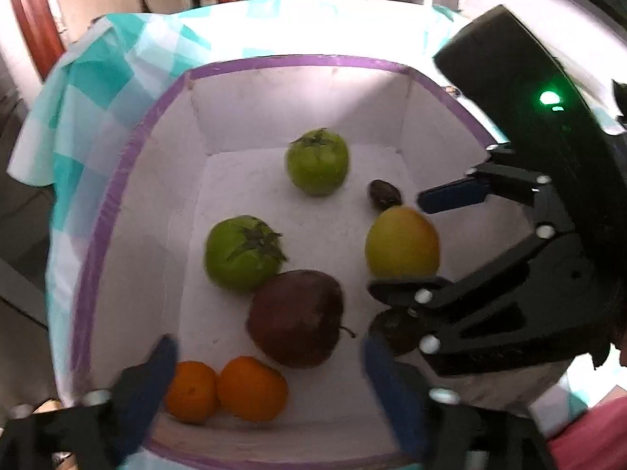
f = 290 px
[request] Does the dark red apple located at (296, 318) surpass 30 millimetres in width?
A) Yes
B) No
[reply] A
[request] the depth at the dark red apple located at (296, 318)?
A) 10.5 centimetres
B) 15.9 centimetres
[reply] B
